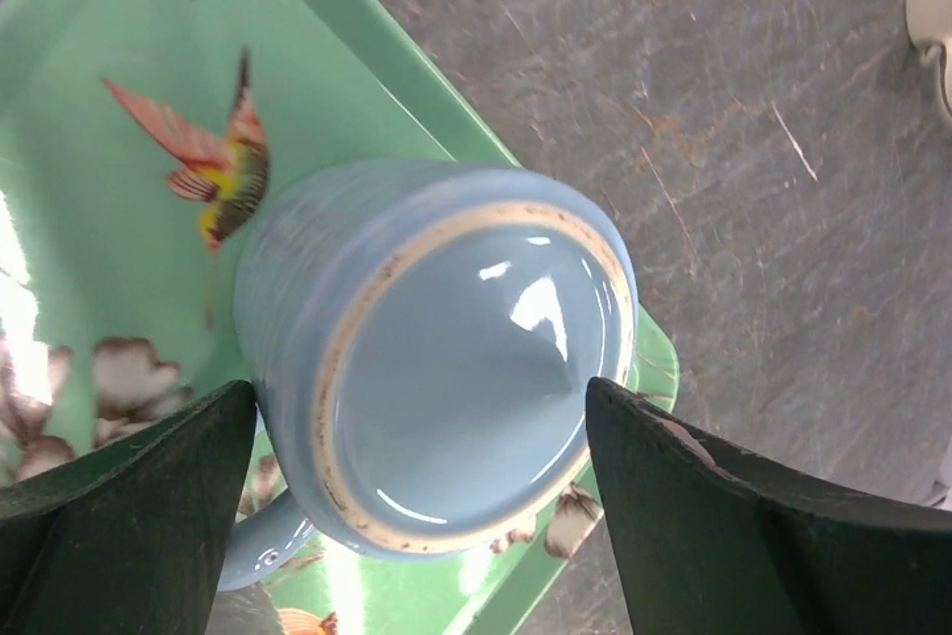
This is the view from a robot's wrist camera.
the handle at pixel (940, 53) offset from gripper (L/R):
Right 28 centimetres.
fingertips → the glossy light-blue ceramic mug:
4 centimetres.
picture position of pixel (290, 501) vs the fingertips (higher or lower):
Lower.
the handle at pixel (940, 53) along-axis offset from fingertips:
22 centimetres.
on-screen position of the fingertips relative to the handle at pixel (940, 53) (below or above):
Below.
